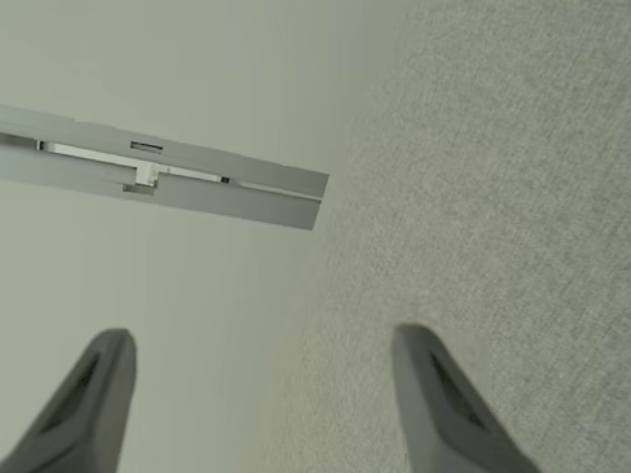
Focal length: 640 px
How much deeper does the point at (49, 167) sit in the image than the point at (512, 49) in centimetres? Number only. 45.9
Which is farther away in this picture, the point at (358, 296) or the point at (188, 237)? point at (188, 237)
Estimate the camera's range to the point at (626, 416). Measure in centimetres. Number only. 17.2
Please report the distance between the lens and the point at (327, 362). Measure in centimetres. Number only. 36.5
How far does the camera sit from the point at (627, 450) in centimetres? Number only. 16.9
